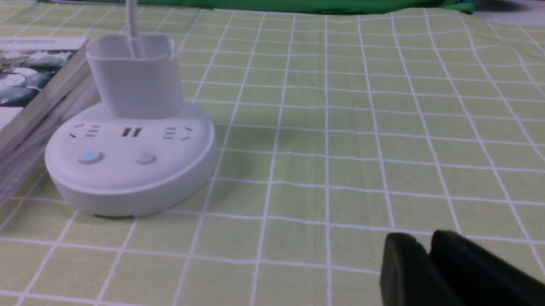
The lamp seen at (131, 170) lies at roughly 11.4 inches from the camera.
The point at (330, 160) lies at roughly 13.7 inches from the camera.
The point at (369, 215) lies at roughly 11.8 inches from the camera.
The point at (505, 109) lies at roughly 16.2 inches from the camera.
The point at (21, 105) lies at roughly 13.2 inches from the camera.
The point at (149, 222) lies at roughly 11.5 inches from the camera.
